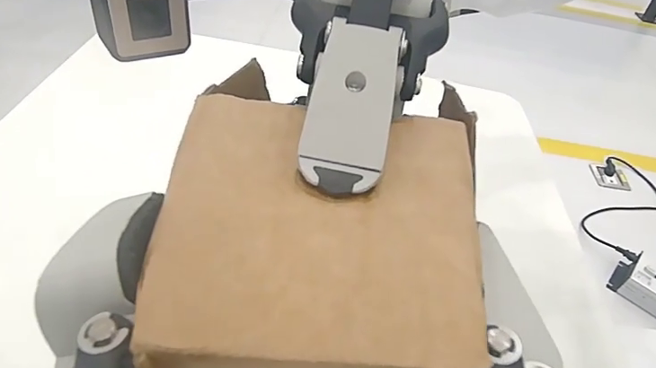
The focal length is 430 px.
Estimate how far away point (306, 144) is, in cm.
9.8
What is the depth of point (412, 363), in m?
0.080
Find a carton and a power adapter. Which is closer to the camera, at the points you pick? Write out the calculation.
Carton: pixel (305, 319), depth ≈ 8.5 cm
Power adapter: pixel (636, 280), depth ≈ 108.8 cm
Depths: 8.5 < 108.8
Answer: carton
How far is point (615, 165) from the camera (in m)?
1.546
